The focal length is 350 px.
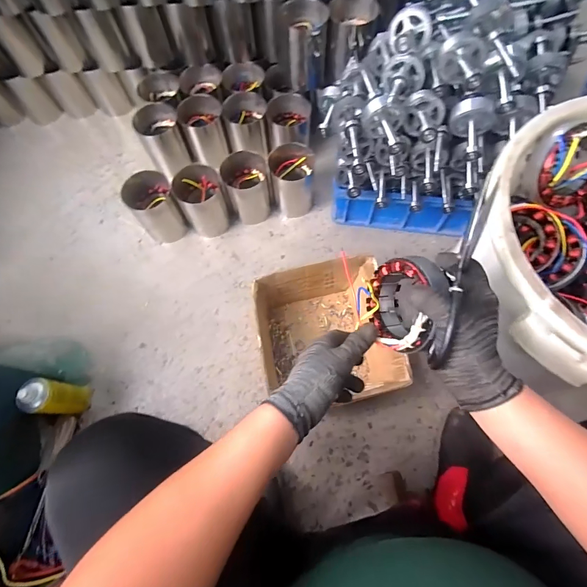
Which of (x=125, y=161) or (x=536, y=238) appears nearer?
(x=536, y=238)

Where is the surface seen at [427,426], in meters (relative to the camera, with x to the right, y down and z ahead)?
(0.303, 0.300, 0.788)

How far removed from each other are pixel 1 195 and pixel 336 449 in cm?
120.8

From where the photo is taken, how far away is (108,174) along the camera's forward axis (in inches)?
42.11

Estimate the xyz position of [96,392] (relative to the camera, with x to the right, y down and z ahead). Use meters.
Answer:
(-0.465, 0.232, 0.821)

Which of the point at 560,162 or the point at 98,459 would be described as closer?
the point at 98,459

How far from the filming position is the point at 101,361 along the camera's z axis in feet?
2.80

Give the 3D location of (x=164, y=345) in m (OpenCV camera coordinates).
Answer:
(-0.321, 0.128, 0.867)

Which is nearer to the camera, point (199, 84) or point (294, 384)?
point (294, 384)

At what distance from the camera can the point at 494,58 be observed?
0.60m

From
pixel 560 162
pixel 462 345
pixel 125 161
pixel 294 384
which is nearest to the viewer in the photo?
pixel 462 345

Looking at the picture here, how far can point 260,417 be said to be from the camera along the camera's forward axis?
364 millimetres

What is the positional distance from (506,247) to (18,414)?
2.859 ft

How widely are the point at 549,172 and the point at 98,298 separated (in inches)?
38.98

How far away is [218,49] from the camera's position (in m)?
0.98

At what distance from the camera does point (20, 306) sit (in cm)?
92.5

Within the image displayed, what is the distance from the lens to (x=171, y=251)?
96.6cm

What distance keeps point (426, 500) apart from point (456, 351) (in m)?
0.33

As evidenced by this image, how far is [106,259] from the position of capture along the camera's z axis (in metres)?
0.97

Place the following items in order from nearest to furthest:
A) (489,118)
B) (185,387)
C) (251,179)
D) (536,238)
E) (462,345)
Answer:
(462,345), (536,238), (489,118), (185,387), (251,179)

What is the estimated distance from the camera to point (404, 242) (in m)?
0.95

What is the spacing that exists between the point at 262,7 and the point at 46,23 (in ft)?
1.85

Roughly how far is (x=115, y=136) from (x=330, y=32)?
2.463ft
